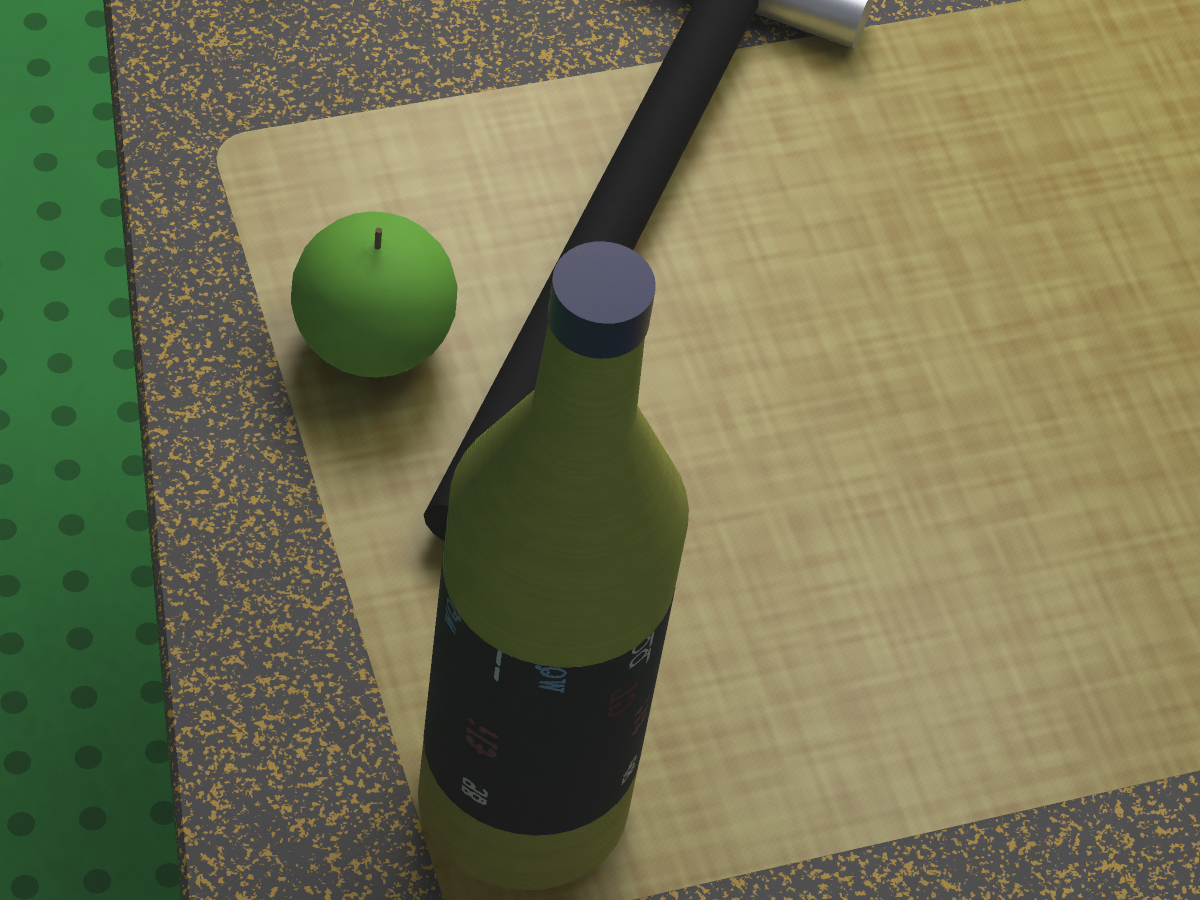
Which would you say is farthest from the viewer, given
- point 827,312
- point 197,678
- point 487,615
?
point 827,312

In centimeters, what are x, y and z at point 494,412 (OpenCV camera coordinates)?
(-4.0, -1.4, 134.0)

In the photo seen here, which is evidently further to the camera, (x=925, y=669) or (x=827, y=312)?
(x=827, y=312)

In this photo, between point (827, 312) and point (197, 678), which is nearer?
point (197, 678)

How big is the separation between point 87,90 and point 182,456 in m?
0.935

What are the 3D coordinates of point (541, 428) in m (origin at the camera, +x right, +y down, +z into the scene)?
(-0.018, -0.006, 1.074)

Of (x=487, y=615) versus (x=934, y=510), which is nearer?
(x=487, y=615)

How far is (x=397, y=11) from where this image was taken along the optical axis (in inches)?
58.43

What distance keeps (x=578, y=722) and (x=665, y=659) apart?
0.156 meters

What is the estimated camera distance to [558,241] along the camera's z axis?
142.2cm

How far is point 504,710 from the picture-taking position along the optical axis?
45.61 inches

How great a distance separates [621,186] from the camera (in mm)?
1408

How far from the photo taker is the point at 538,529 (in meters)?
1.089

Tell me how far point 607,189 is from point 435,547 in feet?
0.563

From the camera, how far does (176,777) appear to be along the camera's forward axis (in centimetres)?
126.7

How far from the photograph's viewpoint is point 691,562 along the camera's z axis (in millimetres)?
1339

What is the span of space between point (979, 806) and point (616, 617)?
23.4 centimetres

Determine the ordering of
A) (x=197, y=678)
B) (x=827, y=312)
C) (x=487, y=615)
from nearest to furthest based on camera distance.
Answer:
(x=487, y=615) → (x=197, y=678) → (x=827, y=312)

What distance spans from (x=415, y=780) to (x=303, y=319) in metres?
0.188

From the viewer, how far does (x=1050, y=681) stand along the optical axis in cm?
132.4

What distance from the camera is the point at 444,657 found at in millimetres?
1169

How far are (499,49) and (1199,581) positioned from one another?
367mm

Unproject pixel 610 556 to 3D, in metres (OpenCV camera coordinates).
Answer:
(0.003, 0.033, 1.095)
